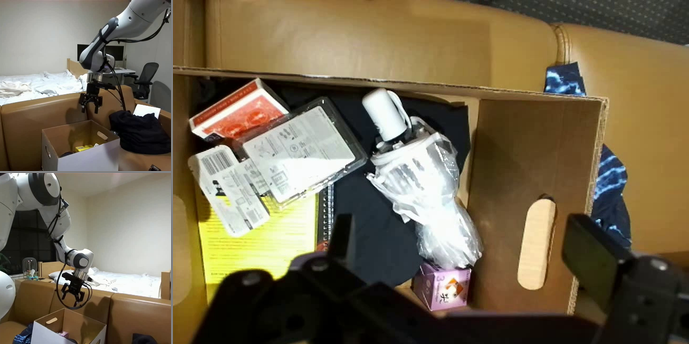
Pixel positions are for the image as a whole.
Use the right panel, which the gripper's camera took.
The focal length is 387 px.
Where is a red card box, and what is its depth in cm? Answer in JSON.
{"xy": [242, 113], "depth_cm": 43.9}
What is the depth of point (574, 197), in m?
0.363
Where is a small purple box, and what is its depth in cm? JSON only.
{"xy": [443, 287], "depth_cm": 55.0}
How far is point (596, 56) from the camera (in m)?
0.683
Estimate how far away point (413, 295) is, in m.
0.584
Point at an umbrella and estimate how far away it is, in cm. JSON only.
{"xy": [423, 195], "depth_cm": 50.2}
